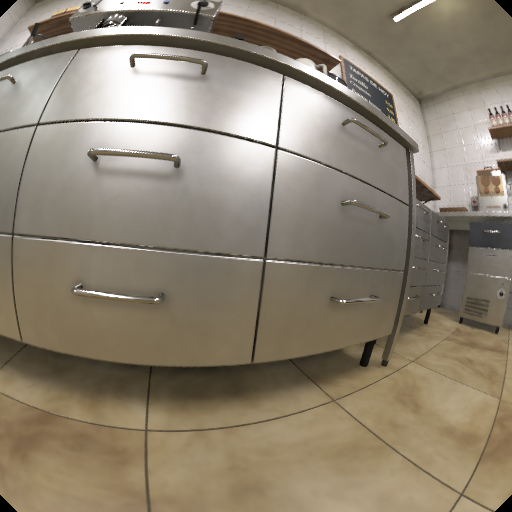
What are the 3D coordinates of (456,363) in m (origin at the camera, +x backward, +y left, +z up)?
(-0.552, -0.907, -0.486)

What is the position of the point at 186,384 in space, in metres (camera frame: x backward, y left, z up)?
(-0.496, 0.196, -0.362)

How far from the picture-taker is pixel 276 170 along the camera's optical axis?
399 millimetres

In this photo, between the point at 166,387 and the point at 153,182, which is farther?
the point at 166,387

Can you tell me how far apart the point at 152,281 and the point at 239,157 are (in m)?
0.28

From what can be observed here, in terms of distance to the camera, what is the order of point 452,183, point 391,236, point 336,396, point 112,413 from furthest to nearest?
1. point 452,183
2. point 391,236
3. point 336,396
4. point 112,413

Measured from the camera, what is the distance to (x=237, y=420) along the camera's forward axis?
38.8 cm

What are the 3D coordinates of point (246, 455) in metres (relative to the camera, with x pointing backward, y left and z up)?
(-0.283, 0.019, -0.392)

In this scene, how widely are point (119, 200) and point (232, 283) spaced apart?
254mm

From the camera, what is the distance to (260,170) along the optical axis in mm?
386

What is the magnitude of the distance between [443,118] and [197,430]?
340.3cm

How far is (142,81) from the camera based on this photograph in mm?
277

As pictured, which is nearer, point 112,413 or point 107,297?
point 107,297

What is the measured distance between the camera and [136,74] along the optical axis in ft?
0.88

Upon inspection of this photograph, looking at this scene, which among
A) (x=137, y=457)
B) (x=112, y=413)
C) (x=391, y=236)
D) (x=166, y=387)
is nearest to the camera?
(x=137, y=457)

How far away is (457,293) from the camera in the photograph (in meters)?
1.47

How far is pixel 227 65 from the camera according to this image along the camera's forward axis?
33.4cm

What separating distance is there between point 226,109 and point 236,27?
1115 mm

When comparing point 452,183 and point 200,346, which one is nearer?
point 200,346

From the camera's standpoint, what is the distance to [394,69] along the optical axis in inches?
54.48

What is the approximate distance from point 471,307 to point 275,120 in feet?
6.11

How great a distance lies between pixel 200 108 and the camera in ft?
1.08

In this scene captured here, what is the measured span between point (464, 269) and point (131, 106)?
2.69 metres
